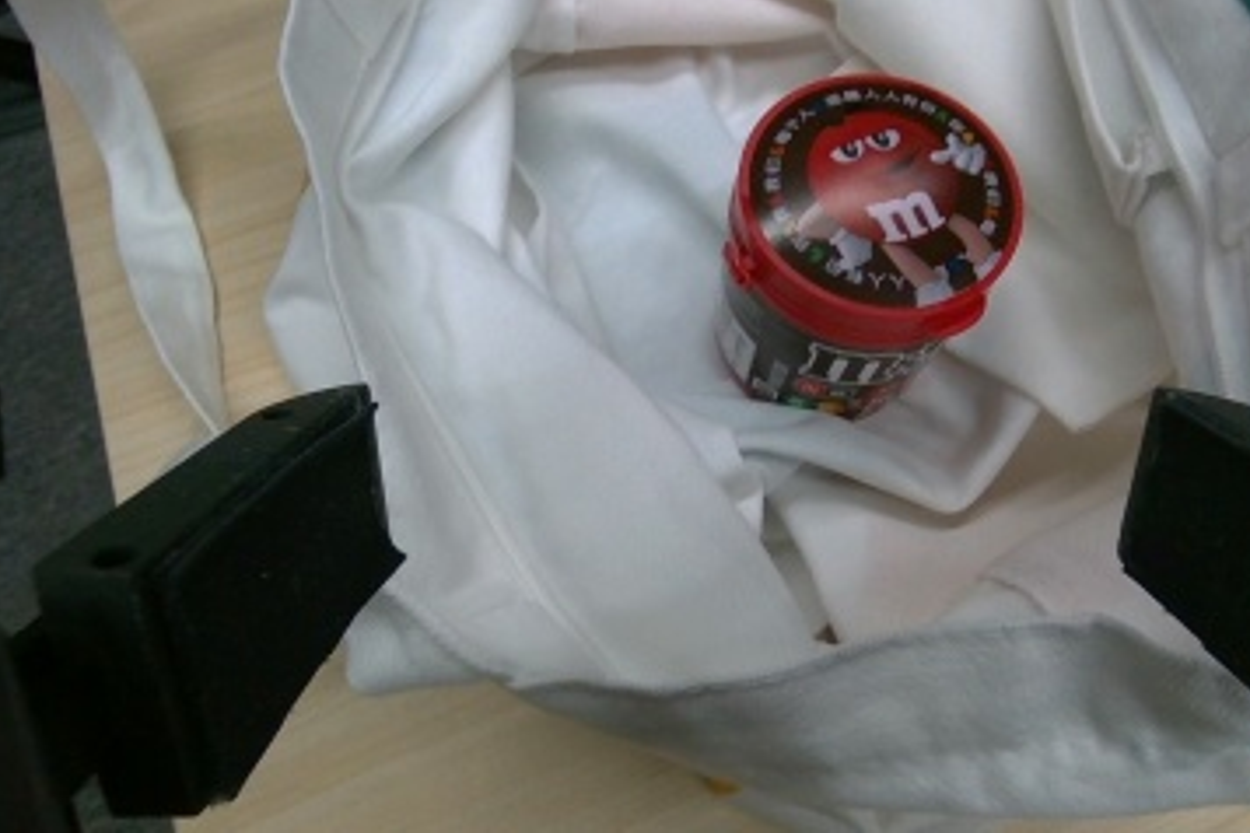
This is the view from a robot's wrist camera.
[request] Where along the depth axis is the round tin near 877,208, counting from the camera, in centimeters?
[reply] 16.3 cm.
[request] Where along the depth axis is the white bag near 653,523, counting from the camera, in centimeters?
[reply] 16.6 cm.
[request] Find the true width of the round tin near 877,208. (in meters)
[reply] 0.060 m.
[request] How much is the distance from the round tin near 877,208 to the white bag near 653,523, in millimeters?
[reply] 83 mm.
